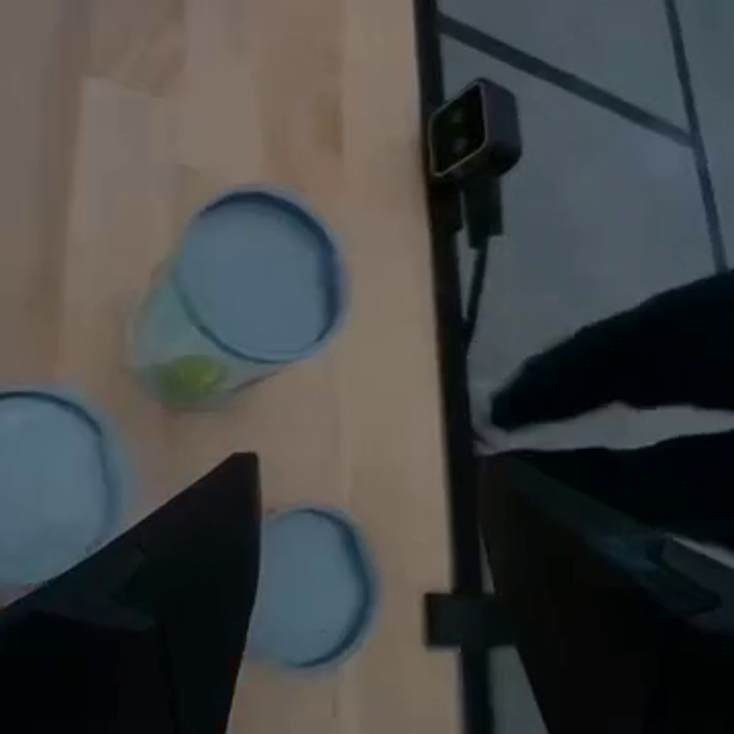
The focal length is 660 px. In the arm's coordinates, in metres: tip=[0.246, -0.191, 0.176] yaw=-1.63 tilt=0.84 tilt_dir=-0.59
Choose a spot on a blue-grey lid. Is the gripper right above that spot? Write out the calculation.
Blue-grey lid: pixel (257, 268)
Spot straight below the gripper: (120, 559)
Error right in the picture ~ 0.019 m
Error up in the picture ~ 0.095 m
Picture right, in the arm's axes = (cos(yaw), sin(yaw)) = (cos(-1.63), sin(-1.63)) = (-0.059, -0.998)
Picture up, in the arm's axes = (-sin(yaw), cos(yaw)) = (0.998, -0.059)
Move = error right * picture right + error up * picture up = 0.019 * (-0.059, -0.998) + 0.095 * (0.998, -0.059) = (0.094, -0.025) m
New position = tip + move = (0.246, -0.191) + (0.094, -0.025) = (0.340, -0.216) m
Distance to move = sqrt(0.094**2 + (-0.025)**2) = 0.097 m
Lined up (within 0.02 m)? 0.097 >= 0.02, so no
